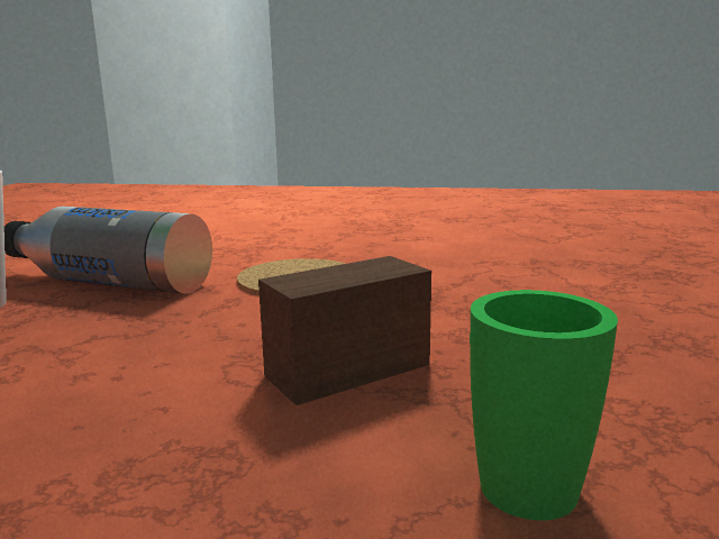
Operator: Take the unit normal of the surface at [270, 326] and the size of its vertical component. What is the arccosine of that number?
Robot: ~90 degrees.
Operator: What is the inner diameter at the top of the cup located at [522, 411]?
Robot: ~0.04 metres.
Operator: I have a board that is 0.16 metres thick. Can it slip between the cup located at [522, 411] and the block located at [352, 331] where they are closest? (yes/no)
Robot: No.
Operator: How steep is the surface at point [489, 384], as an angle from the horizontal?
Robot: ~86 degrees.
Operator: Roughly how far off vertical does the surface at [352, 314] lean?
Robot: ~0 degrees.
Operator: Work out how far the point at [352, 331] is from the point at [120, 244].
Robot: ~0.22 metres.
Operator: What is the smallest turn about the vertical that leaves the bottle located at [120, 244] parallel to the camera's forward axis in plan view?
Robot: ~70 degrees.
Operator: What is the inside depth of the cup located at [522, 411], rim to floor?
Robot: ~0.06 metres.
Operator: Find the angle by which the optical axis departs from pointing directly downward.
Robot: ~74 degrees.
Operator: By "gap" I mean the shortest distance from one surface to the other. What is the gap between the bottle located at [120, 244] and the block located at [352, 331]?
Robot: ~0.14 metres.
